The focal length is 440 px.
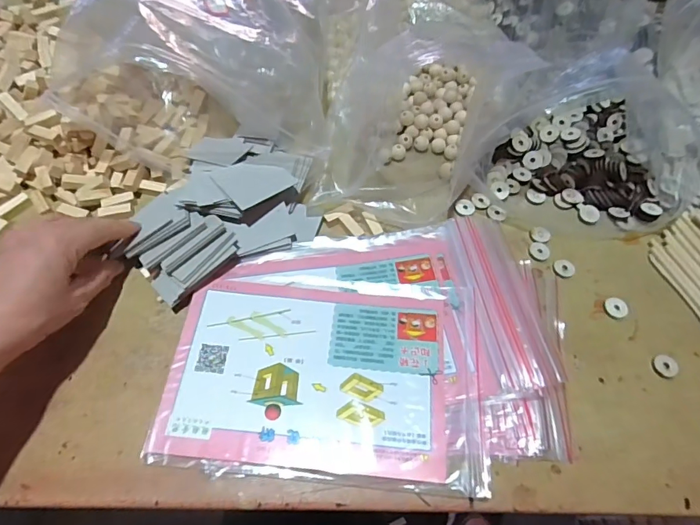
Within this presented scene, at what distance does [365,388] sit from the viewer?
1.132ft

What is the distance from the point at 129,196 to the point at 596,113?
20.08 inches

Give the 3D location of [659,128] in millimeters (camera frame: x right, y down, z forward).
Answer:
(338, -146, 486)

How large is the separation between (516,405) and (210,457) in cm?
22.8

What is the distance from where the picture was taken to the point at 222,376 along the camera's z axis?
0.347 metres

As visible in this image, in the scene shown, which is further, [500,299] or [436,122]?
[436,122]

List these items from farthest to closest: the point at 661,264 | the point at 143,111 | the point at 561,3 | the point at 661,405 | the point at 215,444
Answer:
the point at 561,3 > the point at 143,111 > the point at 661,264 > the point at 661,405 > the point at 215,444

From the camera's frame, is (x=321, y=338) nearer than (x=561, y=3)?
Yes

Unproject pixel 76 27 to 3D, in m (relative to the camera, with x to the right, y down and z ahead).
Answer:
(-0.236, -0.203, 0.384)

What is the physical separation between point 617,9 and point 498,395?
1.477 ft

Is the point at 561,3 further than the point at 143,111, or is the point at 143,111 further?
the point at 561,3

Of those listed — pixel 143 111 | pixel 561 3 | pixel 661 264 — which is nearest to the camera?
pixel 661 264

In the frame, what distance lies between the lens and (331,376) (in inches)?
13.74

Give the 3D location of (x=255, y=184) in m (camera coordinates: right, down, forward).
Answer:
(-0.085, -0.070, 0.400)

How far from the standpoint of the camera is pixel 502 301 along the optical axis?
37.0cm

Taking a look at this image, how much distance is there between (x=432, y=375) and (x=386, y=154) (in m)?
0.237

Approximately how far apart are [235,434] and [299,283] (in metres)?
0.133

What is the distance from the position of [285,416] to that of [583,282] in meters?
0.291

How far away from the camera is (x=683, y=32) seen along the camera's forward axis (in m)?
0.509

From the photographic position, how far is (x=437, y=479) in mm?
311

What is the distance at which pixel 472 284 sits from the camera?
0.381 meters

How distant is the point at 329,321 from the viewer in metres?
0.373

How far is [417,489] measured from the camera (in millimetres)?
312
